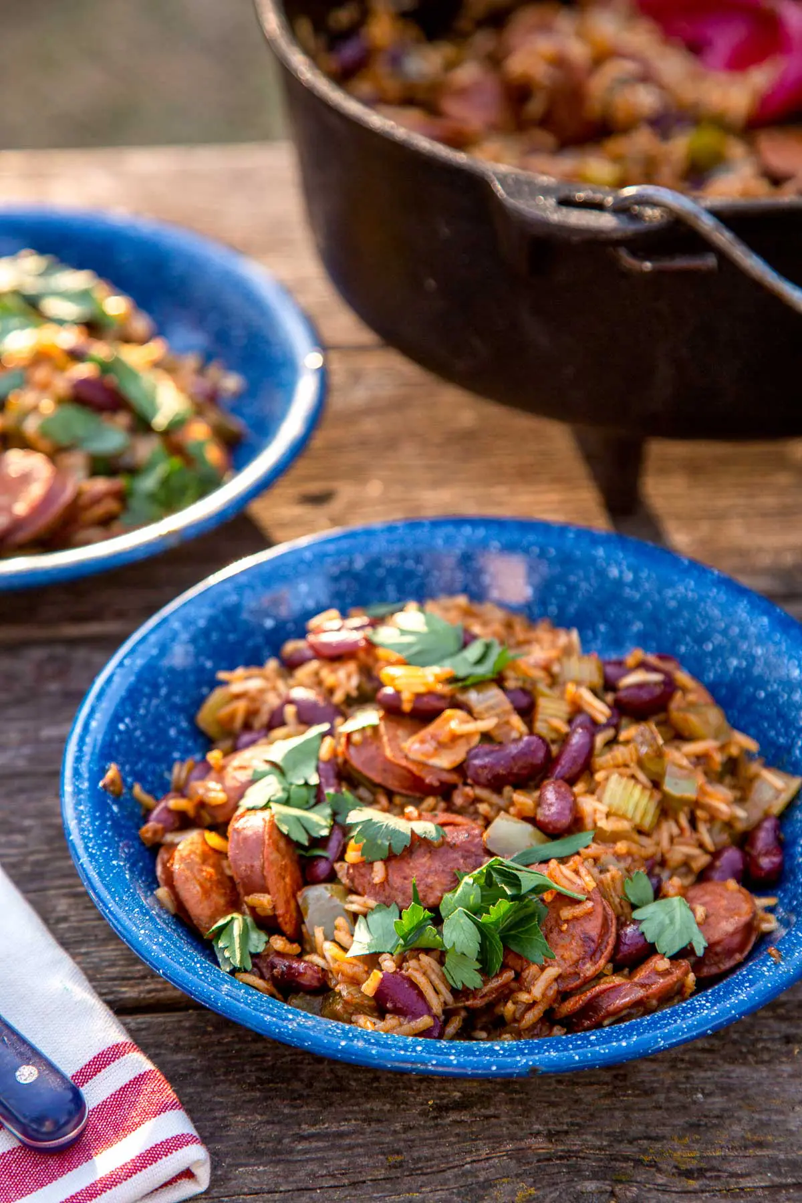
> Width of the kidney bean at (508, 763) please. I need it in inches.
0.4
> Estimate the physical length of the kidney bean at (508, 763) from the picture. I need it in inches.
0.8
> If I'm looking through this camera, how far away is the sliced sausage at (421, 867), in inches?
16.4
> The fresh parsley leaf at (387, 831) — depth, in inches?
16.5
